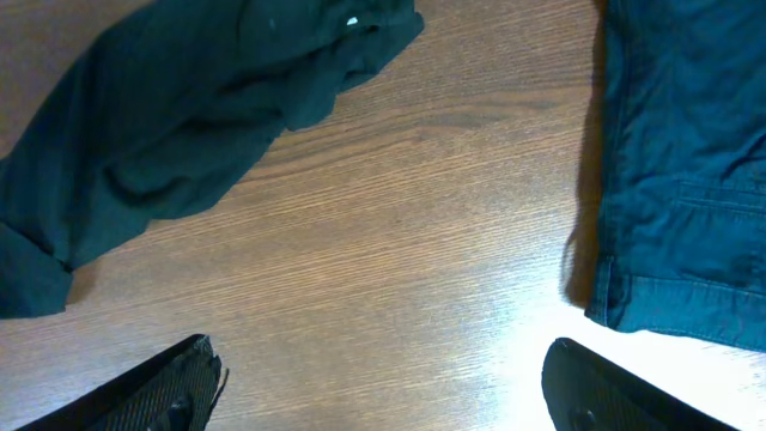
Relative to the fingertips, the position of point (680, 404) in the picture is lower.
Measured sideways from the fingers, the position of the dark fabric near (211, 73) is 4.7 inches to the left.
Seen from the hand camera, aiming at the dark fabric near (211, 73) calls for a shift up.
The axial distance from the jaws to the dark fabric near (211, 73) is 8.5 inches.
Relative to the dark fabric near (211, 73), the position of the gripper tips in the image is lower.
